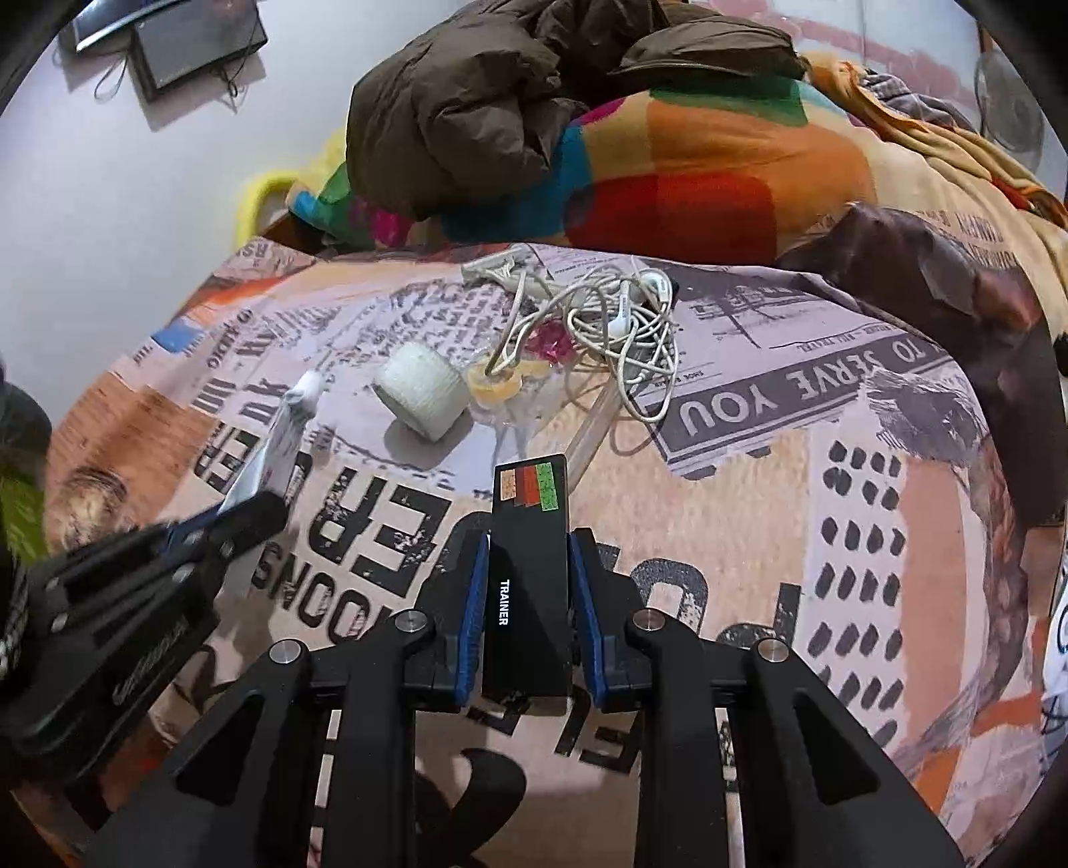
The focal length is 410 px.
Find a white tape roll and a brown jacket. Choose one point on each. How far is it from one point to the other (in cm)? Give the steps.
White tape roll: at (417, 384), depth ≈ 14.8 cm
Brown jacket: at (465, 115), depth ≈ 20.7 cm
Difference across the image ≈ 19.4 cm
Depth difference = 20.7 − 14.8 = 5.9 cm
Straight-line distance = √(difference across the image² + depth difference²) = √(19.4² + 5.9²) = 20.3 cm
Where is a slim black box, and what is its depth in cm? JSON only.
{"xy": [528, 628], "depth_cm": 10.4}
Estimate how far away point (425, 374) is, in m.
0.149
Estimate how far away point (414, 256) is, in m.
0.291
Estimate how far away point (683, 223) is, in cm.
26.5
